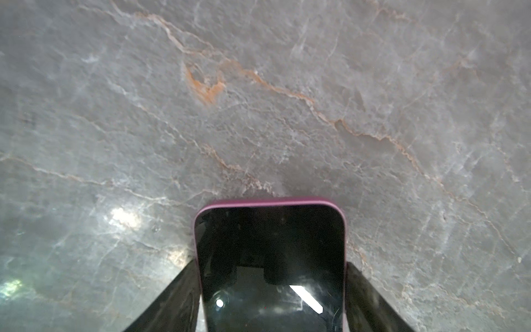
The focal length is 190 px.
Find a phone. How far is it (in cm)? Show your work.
Location: (270, 247)
Endpoints: (198, 266), (345, 264)
Apparent size = √((345 - 198)² + (266 - 264)²) = 147 px
True size ≈ 7.3 cm
Depth = focal length · true size / apparent size = 190 · 7.3 / 147 = 9.4 cm
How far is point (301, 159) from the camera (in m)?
0.100
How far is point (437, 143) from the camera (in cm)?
11.3
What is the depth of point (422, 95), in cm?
10.6
